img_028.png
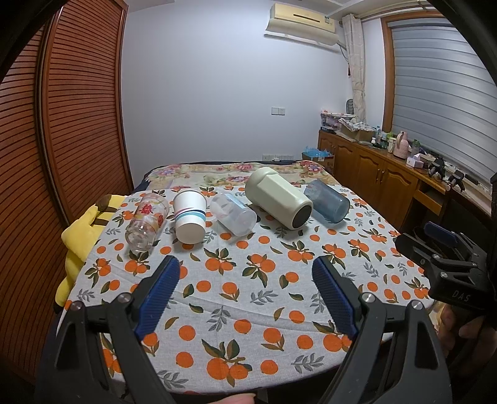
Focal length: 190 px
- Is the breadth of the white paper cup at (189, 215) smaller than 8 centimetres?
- Yes.
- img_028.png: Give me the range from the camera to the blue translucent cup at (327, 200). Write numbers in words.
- Thirty-nine centimetres.
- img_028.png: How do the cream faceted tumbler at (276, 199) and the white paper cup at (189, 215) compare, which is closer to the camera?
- The white paper cup.
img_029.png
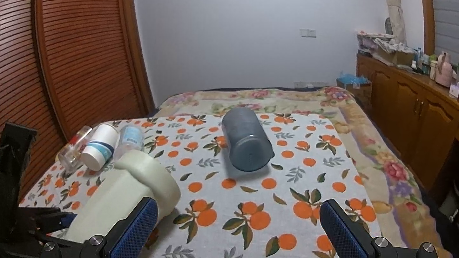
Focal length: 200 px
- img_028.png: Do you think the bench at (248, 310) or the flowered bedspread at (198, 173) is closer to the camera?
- The bench.
